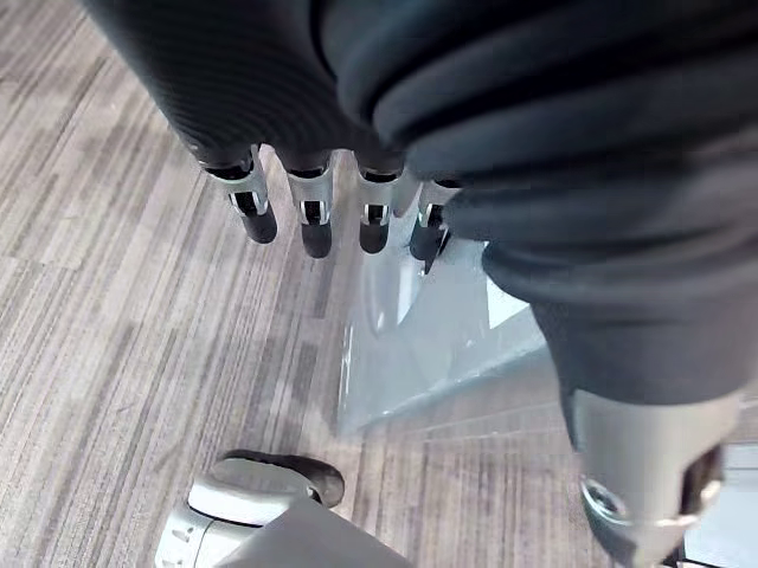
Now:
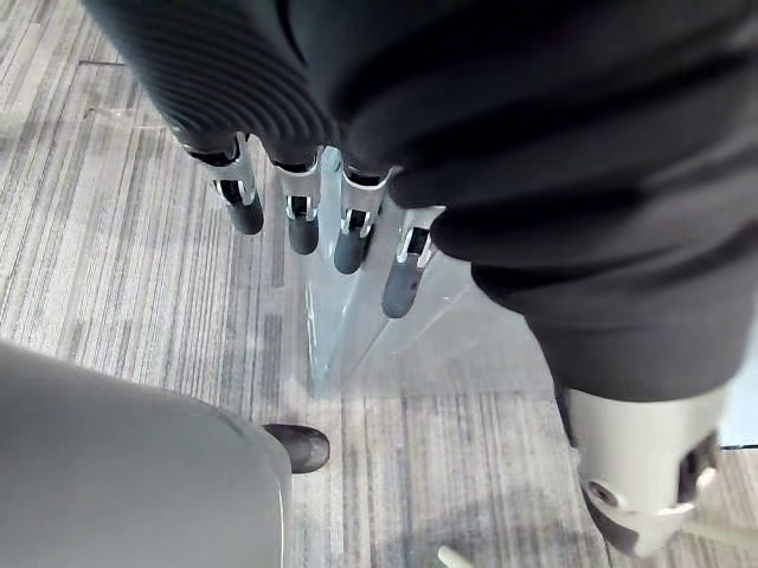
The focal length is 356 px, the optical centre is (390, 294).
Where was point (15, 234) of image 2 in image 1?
[88, 230]
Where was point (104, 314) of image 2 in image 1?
[155, 319]
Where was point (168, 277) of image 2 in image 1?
[219, 292]
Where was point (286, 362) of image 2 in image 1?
[314, 395]
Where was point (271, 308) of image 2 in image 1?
[309, 337]
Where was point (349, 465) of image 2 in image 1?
[360, 513]
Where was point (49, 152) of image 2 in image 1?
[131, 157]
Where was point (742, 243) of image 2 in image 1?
on the gripper
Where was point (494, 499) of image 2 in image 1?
out of view
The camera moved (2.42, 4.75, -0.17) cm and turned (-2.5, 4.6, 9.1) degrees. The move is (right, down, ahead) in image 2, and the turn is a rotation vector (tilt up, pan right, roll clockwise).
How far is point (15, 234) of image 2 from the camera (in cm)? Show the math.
In image 1: (88, 230)
Lens distortion: small
With the camera's turn undone = (88, 230) rotated by (2.5, -4.6, -9.1) degrees = (25, 264)
Parallax in y = 264 - 234 = 30 px
Pixels from centre = 264 - 294 = -30 px
Depth = (focal length · move down - pixels from centre · move ahead) / parallax = (356 · 4.75 - (-30) · (-0.17)) / 30 = (1691 - 5.1) / 30 = 1685.9 / 30 = 56.2 cm
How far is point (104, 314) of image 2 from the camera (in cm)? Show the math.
In image 1: (155, 319)
Lens distortion: small
With the camera's turn undone = (155, 319) rotated by (2.5, -4.6, -9.1) degrees = (119, 346)
Parallax in y = 346 - 314 = 32 px
Pixels from centre = 346 - 294 = 52 px
Depth = (focal length · move down - pixels from centre · move ahead) / parallax = (356 · 4.75 - 52 · (-0.17)) / 32 = (1691 - (-8.84)) / 32 = 1699.84 / 32 = 53.1 cm
